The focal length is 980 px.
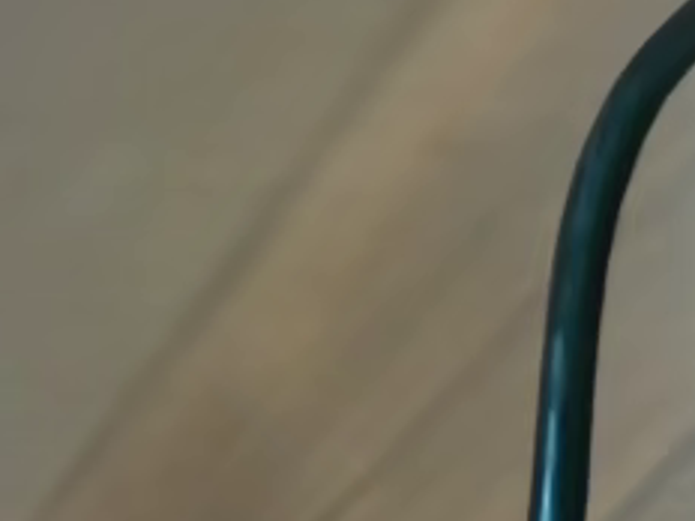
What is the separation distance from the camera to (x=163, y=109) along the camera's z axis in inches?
19.73

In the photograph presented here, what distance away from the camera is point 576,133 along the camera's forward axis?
447mm

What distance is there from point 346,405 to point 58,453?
0.895 ft

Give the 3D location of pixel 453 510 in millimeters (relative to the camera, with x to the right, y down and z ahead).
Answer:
(55, 130, 499)

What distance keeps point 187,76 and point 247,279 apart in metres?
0.166

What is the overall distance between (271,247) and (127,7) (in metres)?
0.196

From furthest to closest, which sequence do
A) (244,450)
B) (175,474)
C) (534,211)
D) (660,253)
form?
(175,474) → (244,450) → (534,211) → (660,253)

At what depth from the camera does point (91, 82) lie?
470mm

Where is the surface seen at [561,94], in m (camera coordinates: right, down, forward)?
(0.101, -0.079, 0.453)

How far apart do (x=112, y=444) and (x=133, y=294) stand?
0.539 ft

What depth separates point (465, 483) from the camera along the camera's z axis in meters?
0.494

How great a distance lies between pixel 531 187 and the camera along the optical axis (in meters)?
0.466

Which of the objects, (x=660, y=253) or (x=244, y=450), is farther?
(x=244, y=450)

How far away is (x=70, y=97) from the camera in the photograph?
0.474 meters

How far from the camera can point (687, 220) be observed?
40.3 centimetres

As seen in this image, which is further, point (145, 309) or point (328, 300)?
point (145, 309)

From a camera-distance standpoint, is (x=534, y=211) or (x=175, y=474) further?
(x=175, y=474)

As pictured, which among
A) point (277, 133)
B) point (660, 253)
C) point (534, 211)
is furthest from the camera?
point (277, 133)

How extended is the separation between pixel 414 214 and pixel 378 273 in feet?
0.137

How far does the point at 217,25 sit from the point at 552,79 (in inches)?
6.11

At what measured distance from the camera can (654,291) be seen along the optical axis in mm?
414

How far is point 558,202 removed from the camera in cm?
45.4

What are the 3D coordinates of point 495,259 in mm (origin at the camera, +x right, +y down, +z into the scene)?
(74, -1, 481)
